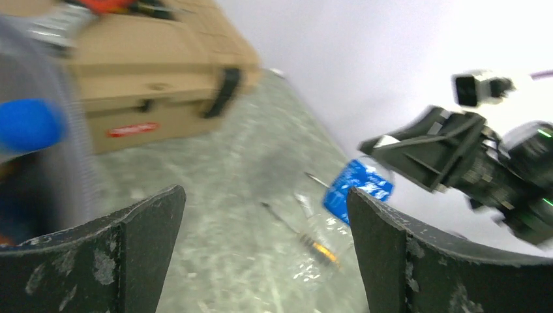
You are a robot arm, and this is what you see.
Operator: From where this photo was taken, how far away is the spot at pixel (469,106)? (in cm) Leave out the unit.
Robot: 33.8
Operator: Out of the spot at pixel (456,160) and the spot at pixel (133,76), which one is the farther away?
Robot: spot at pixel (133,76)
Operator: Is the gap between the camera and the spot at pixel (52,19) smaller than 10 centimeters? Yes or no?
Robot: no
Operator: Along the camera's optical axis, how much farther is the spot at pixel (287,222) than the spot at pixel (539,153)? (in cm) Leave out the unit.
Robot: 30.4
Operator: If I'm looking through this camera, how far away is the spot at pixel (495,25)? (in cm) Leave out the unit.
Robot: 61.1
